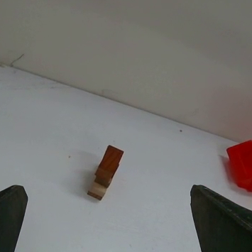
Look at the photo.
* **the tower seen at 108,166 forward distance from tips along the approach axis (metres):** 0.22
